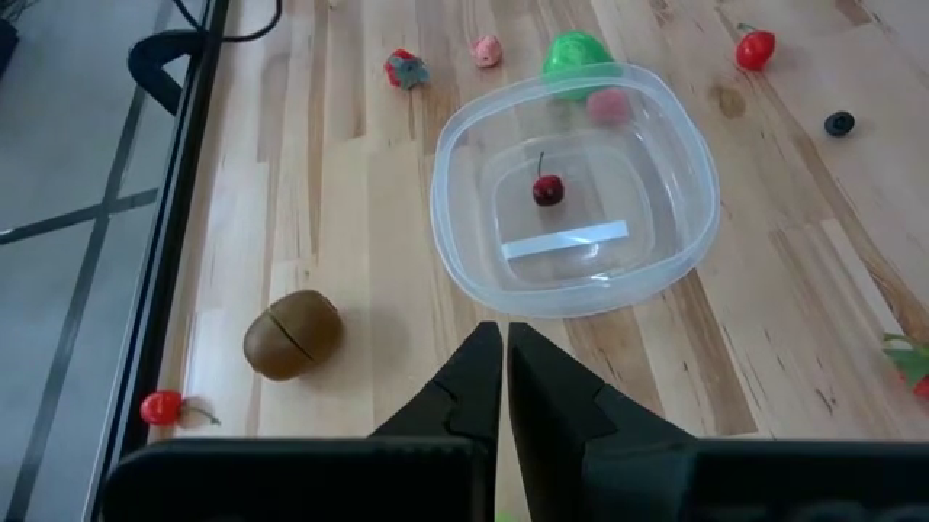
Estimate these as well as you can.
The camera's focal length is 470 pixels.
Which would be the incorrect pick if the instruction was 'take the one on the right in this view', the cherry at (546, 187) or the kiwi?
the kiwi
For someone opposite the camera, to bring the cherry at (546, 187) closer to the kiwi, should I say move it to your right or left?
right
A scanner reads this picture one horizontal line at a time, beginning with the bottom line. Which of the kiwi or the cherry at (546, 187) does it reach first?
the kiwi
